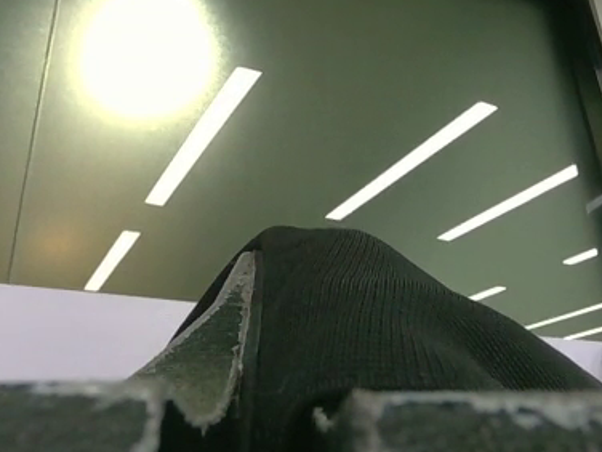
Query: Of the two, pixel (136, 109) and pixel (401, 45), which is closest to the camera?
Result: Pixel (136, 109).
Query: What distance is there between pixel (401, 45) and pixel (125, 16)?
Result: 0.517 m.
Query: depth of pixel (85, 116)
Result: 0.787 m.
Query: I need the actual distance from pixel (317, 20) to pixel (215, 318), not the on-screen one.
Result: 1.019 m.
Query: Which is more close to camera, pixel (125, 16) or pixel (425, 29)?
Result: Pixel (125, 16).
